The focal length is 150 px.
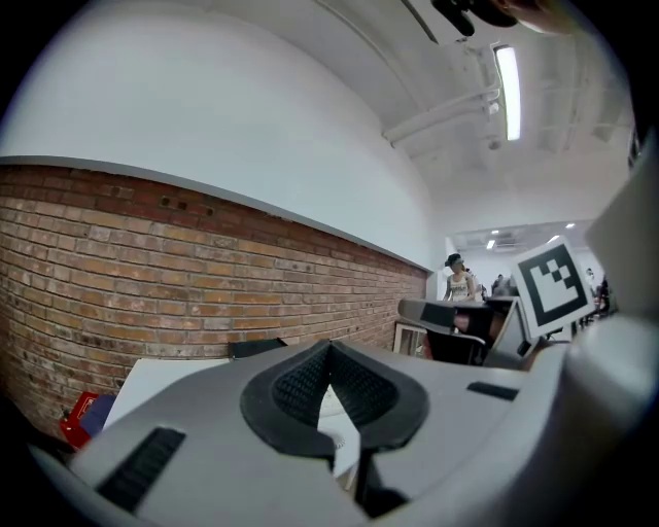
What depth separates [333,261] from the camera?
1.024 meters

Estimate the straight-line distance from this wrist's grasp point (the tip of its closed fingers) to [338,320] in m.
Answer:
0.984

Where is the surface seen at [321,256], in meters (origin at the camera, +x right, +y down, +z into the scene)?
(-0.052, -0.042, 0.962)

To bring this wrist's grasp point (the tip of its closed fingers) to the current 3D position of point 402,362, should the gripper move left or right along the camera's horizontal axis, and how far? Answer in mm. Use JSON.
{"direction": "right", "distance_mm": 31}

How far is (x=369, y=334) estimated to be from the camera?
1.279 meters

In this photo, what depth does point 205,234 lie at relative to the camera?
0.544 m

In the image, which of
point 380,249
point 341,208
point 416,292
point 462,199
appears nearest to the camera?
point 341,208

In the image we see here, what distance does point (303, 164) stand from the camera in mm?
725

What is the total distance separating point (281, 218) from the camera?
0.789 metres

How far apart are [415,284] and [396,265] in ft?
2.383

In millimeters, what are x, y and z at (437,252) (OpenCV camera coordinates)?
(2020, -205, 2598)

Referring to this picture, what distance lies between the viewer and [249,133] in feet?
1.743

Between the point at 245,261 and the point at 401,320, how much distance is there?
1681 mm

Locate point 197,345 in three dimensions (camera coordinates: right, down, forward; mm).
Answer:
(-553, 342, 485)

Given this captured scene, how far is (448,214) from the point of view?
2.556m

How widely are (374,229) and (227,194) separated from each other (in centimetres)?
96.2

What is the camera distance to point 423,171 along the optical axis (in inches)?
94.87

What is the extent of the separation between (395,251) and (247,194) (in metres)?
1.255

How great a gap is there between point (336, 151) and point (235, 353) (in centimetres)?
124.0

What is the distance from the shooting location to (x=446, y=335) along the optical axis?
13.7 centimetres

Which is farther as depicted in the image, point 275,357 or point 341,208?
point 341,208

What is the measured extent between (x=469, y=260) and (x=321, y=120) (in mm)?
6071

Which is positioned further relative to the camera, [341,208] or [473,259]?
[473,259]

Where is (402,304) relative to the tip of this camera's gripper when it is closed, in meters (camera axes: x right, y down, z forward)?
(0.074, -0.007, 0.055)

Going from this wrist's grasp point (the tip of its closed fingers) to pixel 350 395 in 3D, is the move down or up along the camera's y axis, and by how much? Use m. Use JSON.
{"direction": "down", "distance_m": 0.028}

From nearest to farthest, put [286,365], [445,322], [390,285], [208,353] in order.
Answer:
[286,365] < [445,322] < [208,353] < [390,285]

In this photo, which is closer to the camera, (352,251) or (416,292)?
(352,251)
